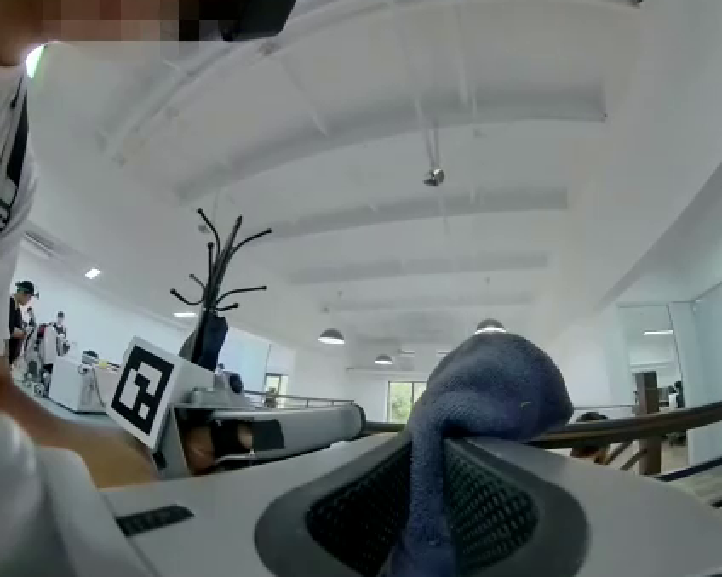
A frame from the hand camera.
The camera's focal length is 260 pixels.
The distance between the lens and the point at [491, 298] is 6.54m.
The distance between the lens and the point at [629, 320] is 3.00m.
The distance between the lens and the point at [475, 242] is 4.88m.
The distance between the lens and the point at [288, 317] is 7.68m.
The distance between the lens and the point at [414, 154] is 3.51m.
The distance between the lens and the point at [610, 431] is 0.55m.
